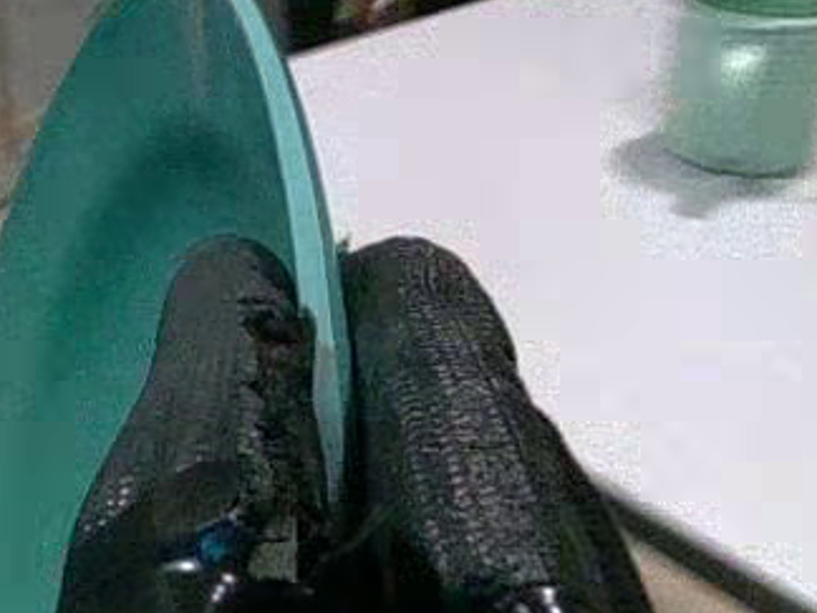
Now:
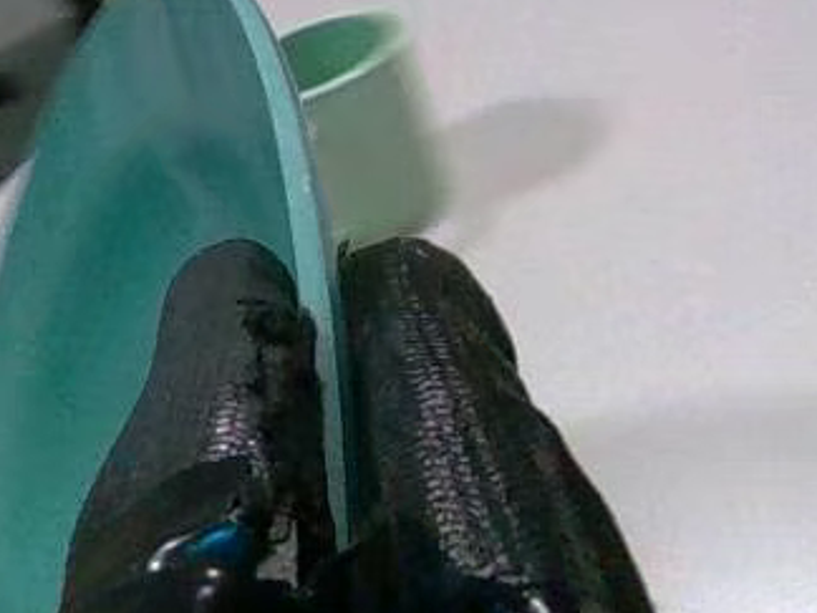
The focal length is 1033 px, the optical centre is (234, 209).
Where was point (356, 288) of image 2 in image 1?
on the gripper
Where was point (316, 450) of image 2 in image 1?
on the gripper
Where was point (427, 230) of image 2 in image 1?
[790, 180]
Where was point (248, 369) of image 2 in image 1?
on the gripper
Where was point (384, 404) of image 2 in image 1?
on the gripper
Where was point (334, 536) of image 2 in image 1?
on the gripper
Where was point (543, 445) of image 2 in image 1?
on the gripper
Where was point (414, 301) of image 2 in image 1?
on the gripper
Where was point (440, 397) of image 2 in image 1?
on the gripper
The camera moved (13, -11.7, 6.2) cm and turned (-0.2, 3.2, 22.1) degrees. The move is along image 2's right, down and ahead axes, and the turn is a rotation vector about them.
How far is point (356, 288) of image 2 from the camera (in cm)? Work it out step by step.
Match in image 1: it moves with the camera, so can't triangulate
Depth ≈ 8.5 cm
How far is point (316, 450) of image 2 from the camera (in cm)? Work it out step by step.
Match in image 1: it moves with the camera, so can't triangulate
Depth ≈ 6.9 cm
